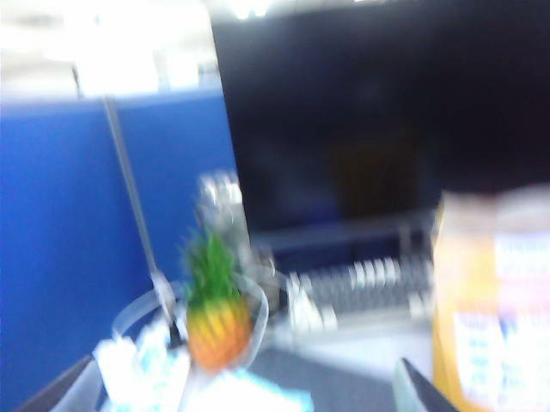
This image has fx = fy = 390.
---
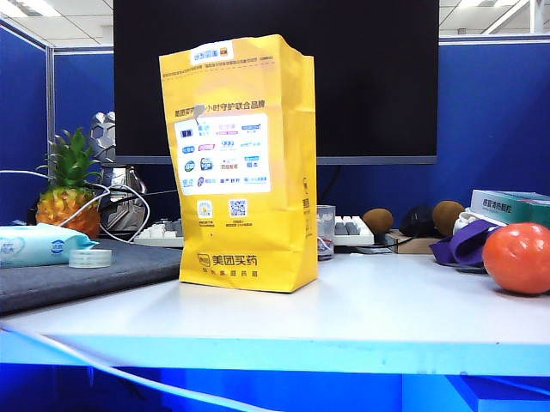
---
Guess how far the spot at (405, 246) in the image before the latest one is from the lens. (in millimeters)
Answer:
754 mm
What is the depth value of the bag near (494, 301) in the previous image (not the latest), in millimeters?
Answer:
322 mm
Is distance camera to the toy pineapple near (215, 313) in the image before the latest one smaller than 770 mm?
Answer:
yes
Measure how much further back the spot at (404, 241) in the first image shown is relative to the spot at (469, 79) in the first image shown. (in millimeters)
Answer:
187 mm
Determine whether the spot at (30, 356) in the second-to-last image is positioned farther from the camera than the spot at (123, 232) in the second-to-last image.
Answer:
no
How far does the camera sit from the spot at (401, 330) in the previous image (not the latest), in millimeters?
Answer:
635 mm
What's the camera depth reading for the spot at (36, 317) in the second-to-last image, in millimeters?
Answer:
437 mm
